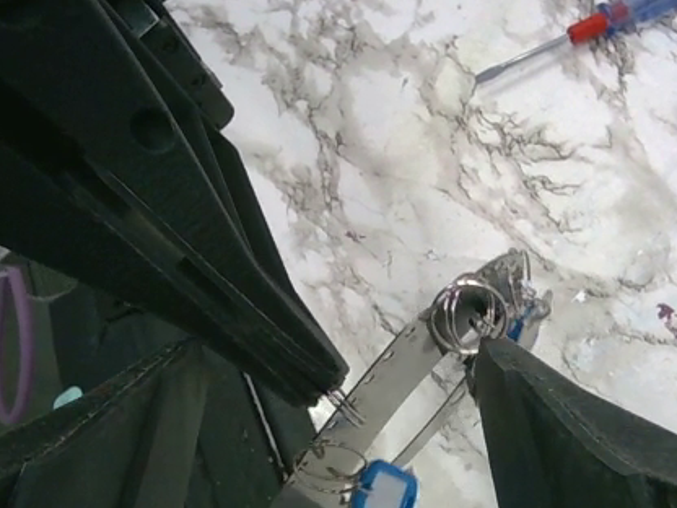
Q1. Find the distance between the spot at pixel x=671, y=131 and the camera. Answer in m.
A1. Its depth is about 0.400 metres.

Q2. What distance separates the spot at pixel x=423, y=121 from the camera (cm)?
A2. It's 46.9 centimetres away.

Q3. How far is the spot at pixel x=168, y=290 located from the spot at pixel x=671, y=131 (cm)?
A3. That's roughly 37.1 centimetres.

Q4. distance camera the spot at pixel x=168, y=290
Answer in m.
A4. The depth is 0.140 metres.

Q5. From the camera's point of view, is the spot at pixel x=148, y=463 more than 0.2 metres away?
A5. No.

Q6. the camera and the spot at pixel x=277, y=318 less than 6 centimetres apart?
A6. No.

